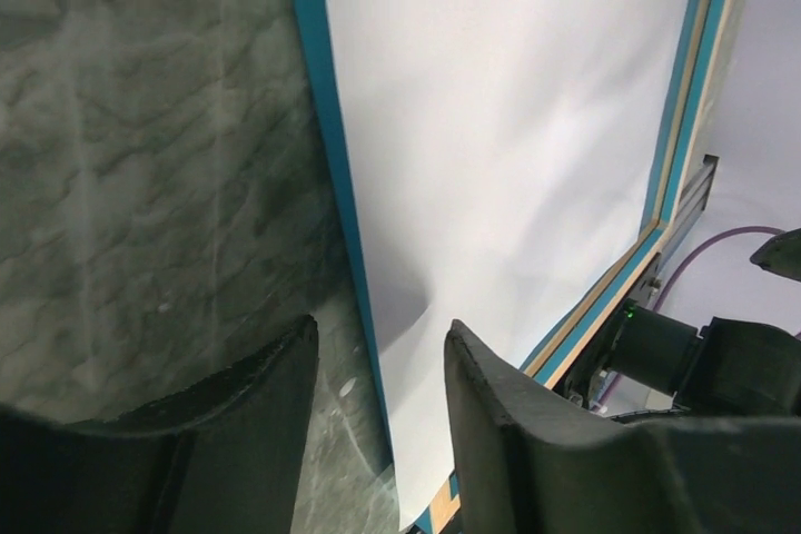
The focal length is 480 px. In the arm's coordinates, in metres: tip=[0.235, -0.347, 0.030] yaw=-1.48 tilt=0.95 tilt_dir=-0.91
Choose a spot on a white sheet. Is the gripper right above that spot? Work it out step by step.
White sheet: pixel (504, 94)
Going straight down, the gripper lands at: (339, 307)
Offset right in the image ≈ 0.081 m
Offset up in the image ≈ 0.063 m
Image right, in the arm's axes = (cos(yaw), sin(yaw)) = (cos(-1.48), sin(-1.48)) = (0.091, -0.996)
Image up, in the arm's axes = (-sin(yaw), cos(yaw)) = (0.996, 0.091)
Move = offset right × image right + offset up × image up = 0.081 × (0.091, -0.996) + 0.063 × (0.996, 0.091) = (0.070, -0.075) m
Goal = tip + move = (0.235, -0.347) + (0.070, -0.075) = (0.305, -0.422) m
Length of the move = √(0.070² + (-0.075)²) = 0.103 m
Lined up (within 0.02 m)? 0.103 ≥ 0.02, so no
